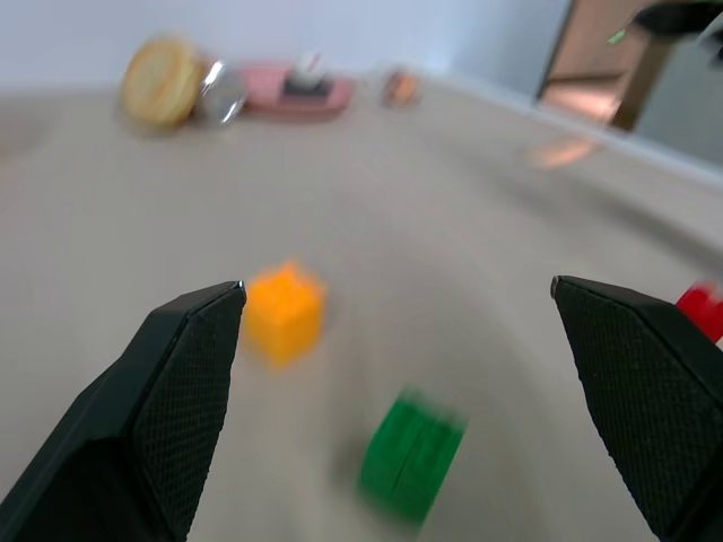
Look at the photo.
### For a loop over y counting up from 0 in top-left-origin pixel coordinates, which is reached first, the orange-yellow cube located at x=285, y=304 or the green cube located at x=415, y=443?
the orange-yellow cube

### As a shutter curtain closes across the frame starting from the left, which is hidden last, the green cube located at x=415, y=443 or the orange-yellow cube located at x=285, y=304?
the green cube

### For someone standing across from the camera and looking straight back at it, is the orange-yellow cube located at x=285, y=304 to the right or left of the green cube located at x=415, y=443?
right

